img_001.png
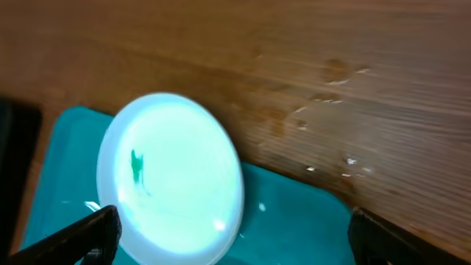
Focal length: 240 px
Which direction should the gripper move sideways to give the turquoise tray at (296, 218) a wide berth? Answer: left
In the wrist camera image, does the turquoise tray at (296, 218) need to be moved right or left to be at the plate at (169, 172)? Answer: left
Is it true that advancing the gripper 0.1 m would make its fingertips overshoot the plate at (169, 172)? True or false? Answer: false
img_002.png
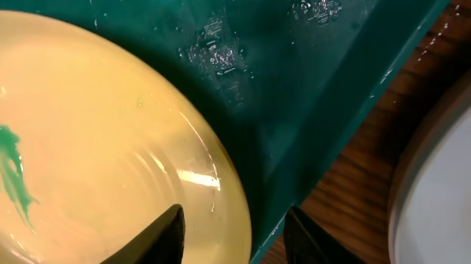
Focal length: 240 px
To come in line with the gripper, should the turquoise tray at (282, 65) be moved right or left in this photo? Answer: left
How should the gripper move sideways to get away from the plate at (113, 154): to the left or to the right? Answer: right
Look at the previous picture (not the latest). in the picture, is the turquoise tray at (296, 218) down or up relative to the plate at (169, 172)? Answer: down
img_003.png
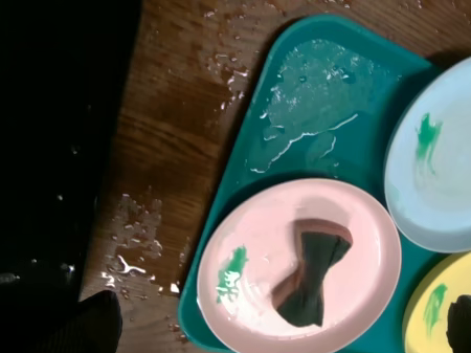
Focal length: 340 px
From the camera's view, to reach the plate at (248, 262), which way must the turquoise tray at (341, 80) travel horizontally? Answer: left
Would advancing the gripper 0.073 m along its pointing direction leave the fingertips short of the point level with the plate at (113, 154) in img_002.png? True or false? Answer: false
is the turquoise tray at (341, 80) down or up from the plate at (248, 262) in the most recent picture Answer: up
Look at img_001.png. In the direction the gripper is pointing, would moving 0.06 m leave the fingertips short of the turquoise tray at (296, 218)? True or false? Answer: true
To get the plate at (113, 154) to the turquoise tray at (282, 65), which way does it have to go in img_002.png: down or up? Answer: up
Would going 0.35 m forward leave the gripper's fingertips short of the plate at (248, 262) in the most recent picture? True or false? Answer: false
